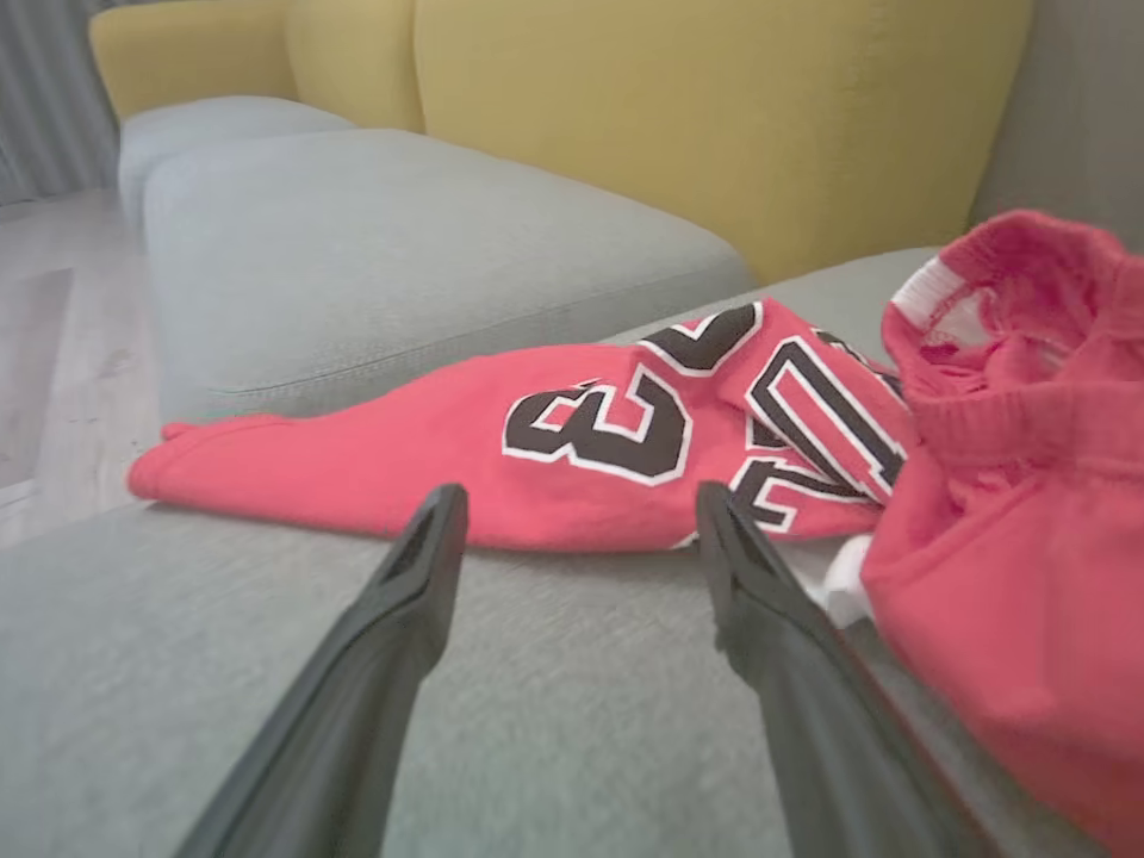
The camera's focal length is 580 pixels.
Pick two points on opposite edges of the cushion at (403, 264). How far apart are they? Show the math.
Real span ≈ 58.7 cm
Edge pixels: (152, 290), (713, 234)
Apparent span = √((713 − 152)² + (290 − 234)²) = 564 px
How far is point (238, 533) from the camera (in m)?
0.218
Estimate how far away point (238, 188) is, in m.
0.773
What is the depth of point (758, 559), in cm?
8.7
